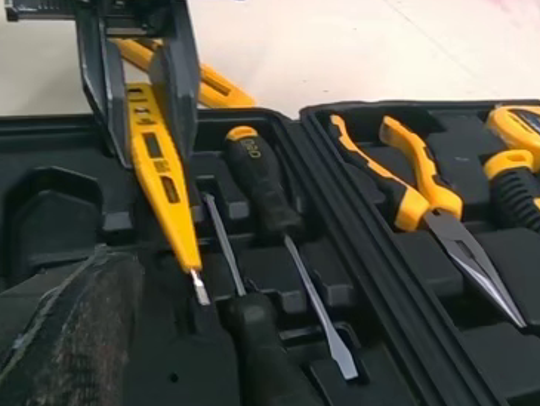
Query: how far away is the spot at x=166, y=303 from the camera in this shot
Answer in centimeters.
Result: 21.7
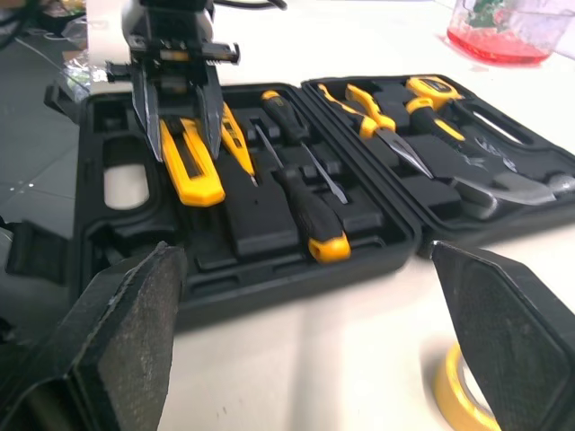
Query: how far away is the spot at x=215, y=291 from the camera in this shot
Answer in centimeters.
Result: 17.0
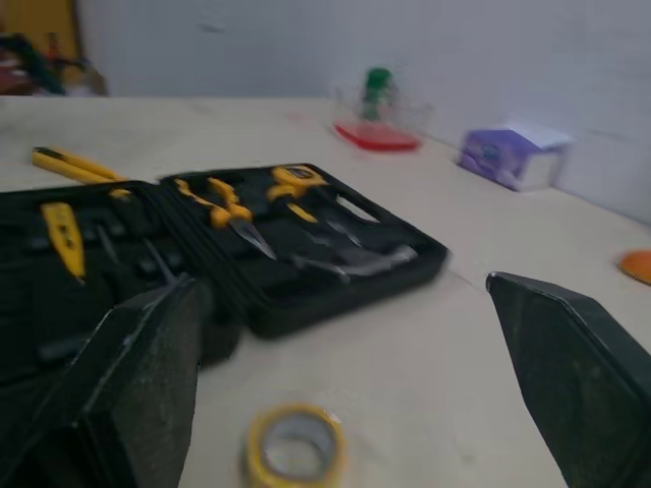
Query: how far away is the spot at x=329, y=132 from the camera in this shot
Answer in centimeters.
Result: 72.5
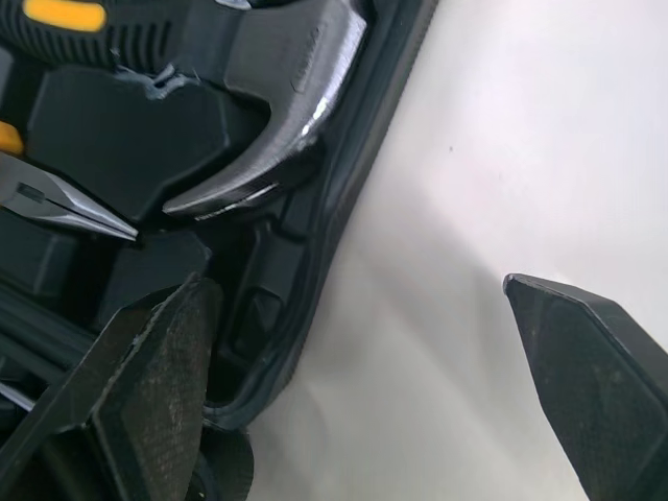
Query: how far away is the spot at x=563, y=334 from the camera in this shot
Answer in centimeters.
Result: 7.6
